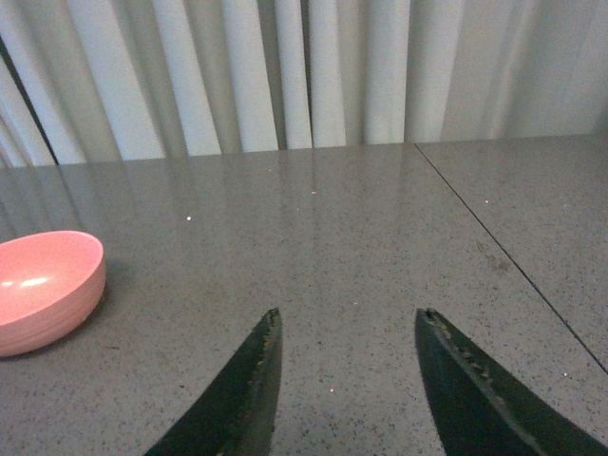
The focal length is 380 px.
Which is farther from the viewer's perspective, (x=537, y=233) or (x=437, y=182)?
(x=437, y=182)

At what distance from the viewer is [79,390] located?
0.286 meters

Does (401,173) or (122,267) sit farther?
(401,173)

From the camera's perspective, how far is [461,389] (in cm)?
7.5

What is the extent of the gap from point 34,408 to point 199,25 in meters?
0.582

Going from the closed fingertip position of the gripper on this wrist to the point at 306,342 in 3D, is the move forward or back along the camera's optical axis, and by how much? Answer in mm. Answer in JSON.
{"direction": "forward", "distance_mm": 215}

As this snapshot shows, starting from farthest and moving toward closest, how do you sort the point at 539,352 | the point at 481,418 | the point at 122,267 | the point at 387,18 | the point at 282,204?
the point at 387,18
the point at 282,204
the point at 122,267
the point at 539,352
the point at 481,418

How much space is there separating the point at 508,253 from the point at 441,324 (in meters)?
0.370

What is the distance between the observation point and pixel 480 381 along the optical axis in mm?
70

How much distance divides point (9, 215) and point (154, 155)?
25.5 cm

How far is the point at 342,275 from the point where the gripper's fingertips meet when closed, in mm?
291

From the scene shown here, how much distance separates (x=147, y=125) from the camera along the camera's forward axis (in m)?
0.689

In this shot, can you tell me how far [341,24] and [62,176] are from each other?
1.829 ft

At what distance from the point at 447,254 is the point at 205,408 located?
38.8 centimetres

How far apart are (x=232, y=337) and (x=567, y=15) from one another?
29.36 inches

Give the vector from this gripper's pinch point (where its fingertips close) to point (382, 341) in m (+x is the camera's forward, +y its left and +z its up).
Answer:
(0.211, -0.056, -0.067)

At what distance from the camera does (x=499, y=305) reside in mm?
340

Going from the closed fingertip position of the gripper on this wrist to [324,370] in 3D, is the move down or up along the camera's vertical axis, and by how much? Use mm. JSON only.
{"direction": "down", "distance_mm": 84}

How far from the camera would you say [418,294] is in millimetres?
357

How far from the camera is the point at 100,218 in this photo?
0.531 metres

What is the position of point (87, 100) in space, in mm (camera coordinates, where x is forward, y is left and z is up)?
(677, 391, 239)

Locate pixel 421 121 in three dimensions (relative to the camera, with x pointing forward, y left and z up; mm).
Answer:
(716, -222, 212)

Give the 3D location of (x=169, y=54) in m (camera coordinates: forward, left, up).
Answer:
(0.624, 0.224, 0.296)

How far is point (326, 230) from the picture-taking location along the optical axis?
0.469 metres

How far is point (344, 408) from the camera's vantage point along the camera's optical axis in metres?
0.262

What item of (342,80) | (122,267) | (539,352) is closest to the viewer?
(539,352)

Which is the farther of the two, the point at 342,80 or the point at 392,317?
the point at 342,80
